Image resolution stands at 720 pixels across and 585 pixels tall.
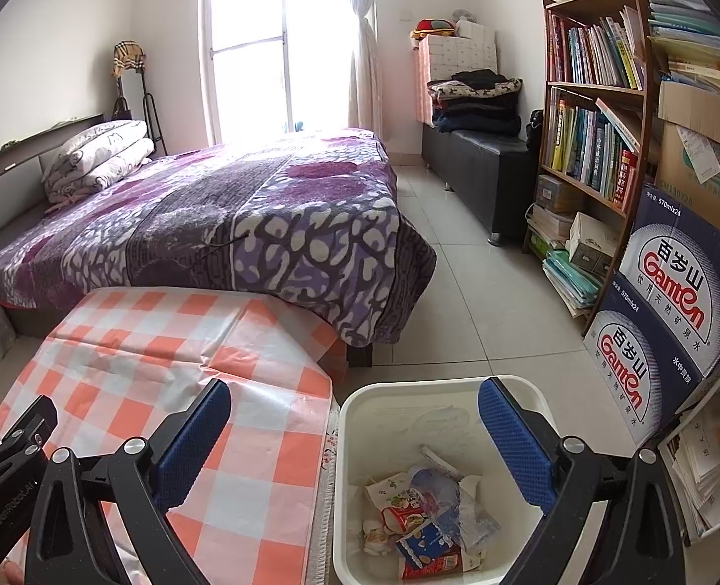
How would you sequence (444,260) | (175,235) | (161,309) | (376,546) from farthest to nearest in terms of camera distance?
(444,260)
(175,235)
(161,309)
(376,546)

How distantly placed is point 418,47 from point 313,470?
2.305m

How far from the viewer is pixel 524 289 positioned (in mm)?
888

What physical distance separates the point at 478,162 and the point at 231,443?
49.20 inches

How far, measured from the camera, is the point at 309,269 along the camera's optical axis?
47.9 cm

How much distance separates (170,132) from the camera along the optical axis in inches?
81.40

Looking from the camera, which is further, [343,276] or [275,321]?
[343,276]

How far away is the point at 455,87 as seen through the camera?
1.311m

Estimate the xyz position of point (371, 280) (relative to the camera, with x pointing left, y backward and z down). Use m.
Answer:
(-0.017, -0.469, -0.018)

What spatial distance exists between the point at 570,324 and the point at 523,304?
6.50 inches

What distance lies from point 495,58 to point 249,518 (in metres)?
2.258

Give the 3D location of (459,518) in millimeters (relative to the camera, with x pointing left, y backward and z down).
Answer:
(-151, -349, 338)

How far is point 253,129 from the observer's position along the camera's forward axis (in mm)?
2256

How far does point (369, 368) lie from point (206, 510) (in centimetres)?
49.6

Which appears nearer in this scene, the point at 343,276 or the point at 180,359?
the point at 180,359

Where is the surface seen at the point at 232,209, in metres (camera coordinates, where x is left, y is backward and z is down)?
(0.240, -0.526, -0.157)

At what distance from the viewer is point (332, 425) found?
0.281 meters

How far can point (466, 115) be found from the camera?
1375 mm

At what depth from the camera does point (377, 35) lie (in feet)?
5.530

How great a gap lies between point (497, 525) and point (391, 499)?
0.171m

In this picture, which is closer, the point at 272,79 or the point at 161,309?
the point at 161,309

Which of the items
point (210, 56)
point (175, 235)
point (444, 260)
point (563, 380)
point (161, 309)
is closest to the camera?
point (161, 309)

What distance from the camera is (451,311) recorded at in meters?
0.822
